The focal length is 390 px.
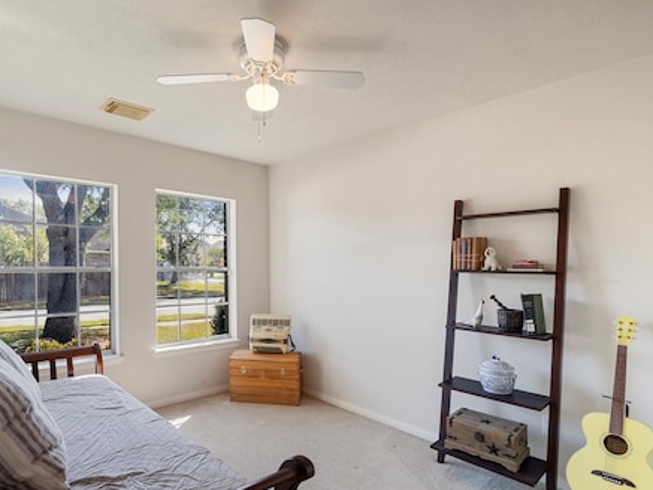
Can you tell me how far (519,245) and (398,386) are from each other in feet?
4.59

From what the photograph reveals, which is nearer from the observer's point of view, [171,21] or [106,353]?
[171,21]

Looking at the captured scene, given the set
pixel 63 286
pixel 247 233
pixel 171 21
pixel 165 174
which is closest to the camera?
pixel 171 21

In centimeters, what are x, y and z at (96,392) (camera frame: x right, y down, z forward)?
(-125, 80, 194)

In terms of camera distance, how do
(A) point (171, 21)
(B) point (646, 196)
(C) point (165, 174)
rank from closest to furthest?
(A) point (171, 21) < (B) point (646, 196) < (C) point (165, 174)

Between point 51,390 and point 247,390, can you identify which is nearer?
point 51,390

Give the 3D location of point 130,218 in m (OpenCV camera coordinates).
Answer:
(-1.71, -0.23, 3.20)

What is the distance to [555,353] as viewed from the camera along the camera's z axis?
2427mm

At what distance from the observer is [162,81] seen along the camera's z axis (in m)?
1.79

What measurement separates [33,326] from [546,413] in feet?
11.9

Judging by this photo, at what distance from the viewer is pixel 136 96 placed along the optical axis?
2.46 meters

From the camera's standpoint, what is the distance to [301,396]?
380cm

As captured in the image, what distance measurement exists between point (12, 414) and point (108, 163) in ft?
8.32

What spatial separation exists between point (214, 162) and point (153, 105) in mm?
1265

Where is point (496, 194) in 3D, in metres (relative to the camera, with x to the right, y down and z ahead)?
(1.11, -0.33, 2.88)

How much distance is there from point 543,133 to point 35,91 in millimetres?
3229

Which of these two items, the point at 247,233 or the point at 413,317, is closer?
the point at 413,317

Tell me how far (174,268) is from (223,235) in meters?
0.67

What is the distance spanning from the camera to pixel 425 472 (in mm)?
2555

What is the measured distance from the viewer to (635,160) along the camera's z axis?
244 centimetres

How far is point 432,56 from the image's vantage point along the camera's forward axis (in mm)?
2241

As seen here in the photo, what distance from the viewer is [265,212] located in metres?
4.33

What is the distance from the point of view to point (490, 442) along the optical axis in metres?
2.46
